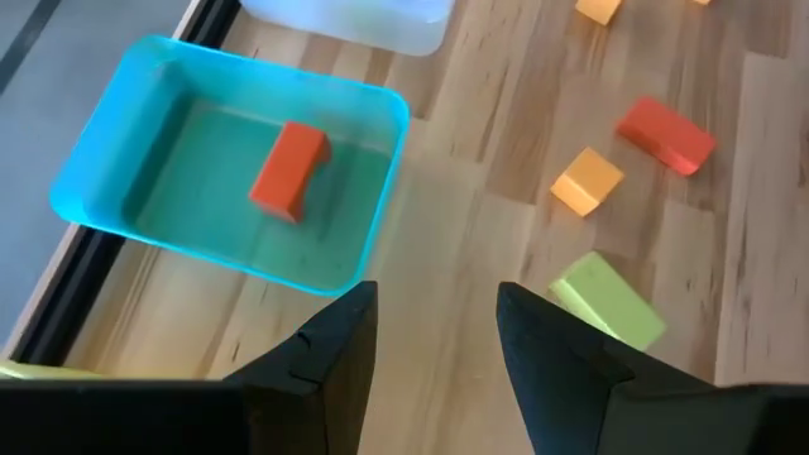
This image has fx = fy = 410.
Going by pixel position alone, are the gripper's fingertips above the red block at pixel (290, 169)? no
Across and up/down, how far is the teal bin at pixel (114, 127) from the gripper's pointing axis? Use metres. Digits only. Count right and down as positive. (-0.196, -0.030)
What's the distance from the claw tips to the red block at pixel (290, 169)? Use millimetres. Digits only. 190
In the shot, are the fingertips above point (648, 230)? no
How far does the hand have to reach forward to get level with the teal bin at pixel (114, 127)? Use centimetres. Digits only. 16.6
